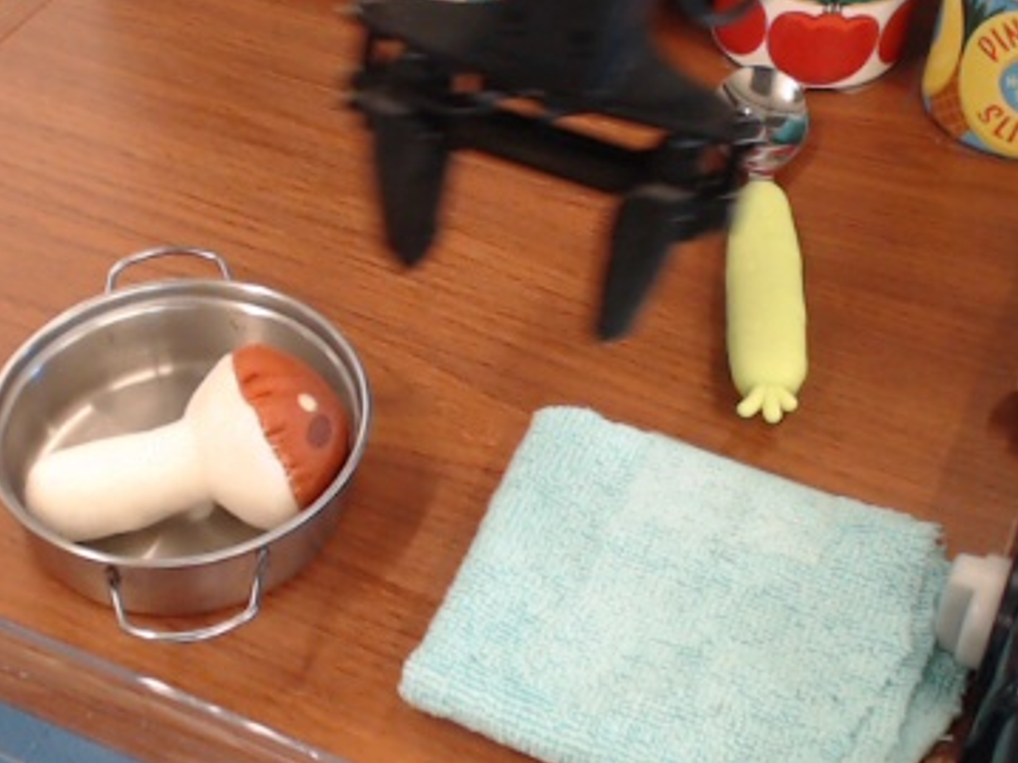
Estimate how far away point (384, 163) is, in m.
0.422
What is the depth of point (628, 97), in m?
0.396
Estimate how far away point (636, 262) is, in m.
0.411
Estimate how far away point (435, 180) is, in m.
0.442
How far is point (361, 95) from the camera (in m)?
0.424
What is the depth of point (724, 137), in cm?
39.1
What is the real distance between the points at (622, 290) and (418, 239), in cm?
5.9
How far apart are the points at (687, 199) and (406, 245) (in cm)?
7.7
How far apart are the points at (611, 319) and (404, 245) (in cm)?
5.6
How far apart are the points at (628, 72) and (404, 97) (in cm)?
5.3
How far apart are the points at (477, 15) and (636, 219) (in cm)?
6.3
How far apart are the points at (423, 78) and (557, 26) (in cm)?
4.2
